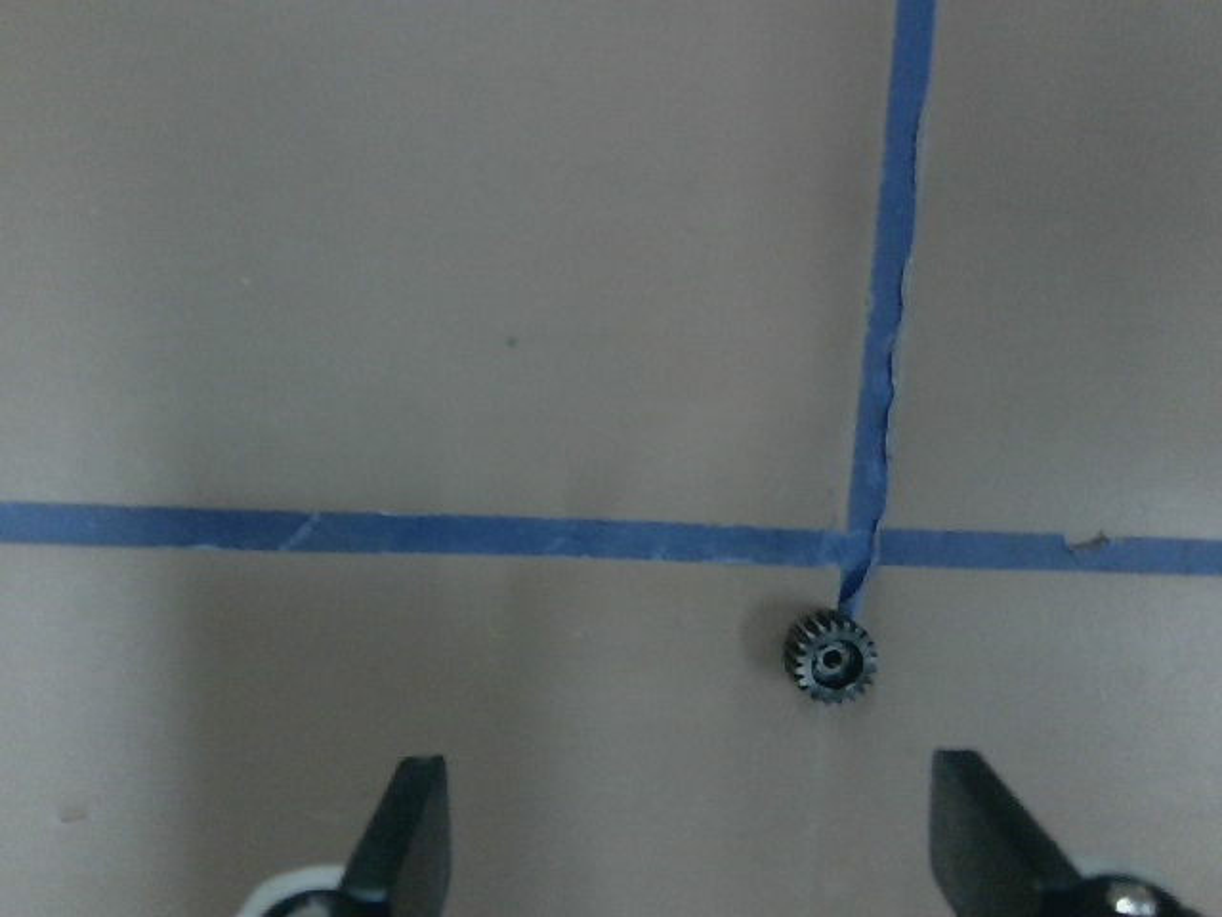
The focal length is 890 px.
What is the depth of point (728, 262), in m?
0.217
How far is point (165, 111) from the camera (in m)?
0.201
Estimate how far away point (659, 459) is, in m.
0.220
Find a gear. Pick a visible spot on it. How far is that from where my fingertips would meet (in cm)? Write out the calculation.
Where the fingertips would meet: pixel (684, 779), depth ≈ 16.0 cm
Gear: pixel (829, 648), depth ≈ 22.1 cm
Ahead = object depth - fingertip depth = 22.1 - 16.0 = 6.1 cm
Right of the fingertips ≈ 4.1 cm
Down from the fingertips ≈ -1.1 cm
Total distance = sqrt(ahead^2 + right^2 + down^2) = sqrt(6.1^2 + 4.1^2 + (-1.1)^2) = 7.4 cm
